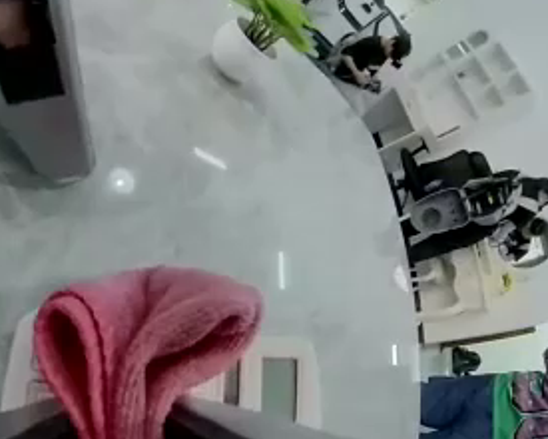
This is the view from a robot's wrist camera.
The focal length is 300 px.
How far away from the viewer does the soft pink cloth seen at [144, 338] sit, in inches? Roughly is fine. 3
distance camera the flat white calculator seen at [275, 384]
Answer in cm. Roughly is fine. 15
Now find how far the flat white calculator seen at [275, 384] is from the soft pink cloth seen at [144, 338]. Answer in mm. 92
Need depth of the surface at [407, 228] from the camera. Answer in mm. 3035
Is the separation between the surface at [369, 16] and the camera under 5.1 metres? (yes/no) yes
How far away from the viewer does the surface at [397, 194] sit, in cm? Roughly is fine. 366
